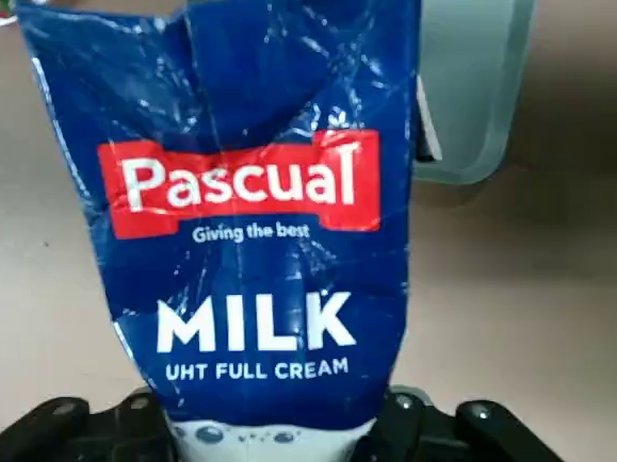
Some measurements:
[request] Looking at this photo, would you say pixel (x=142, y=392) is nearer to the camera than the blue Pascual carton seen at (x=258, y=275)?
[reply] No
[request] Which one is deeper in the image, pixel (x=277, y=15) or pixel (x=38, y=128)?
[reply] Pixel (x=38, y=128)
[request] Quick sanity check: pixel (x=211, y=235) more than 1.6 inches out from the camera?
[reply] Yes
